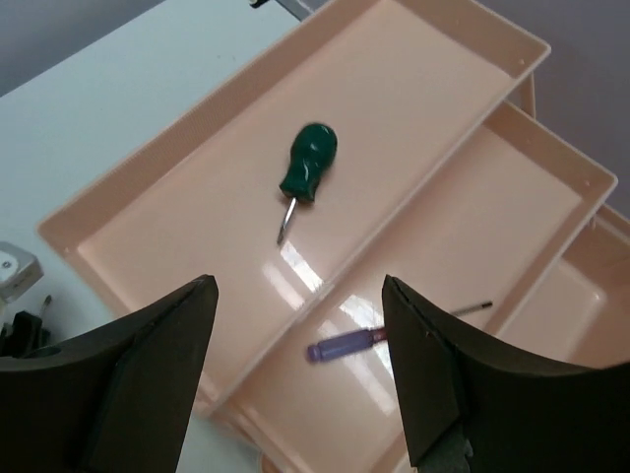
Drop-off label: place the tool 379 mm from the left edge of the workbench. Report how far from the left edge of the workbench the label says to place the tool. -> 379 mm
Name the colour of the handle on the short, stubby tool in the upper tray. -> Dark green
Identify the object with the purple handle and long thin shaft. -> It is a screwdriver.
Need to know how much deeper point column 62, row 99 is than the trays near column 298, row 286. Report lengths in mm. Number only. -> 279
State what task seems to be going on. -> Sorting tools into trays
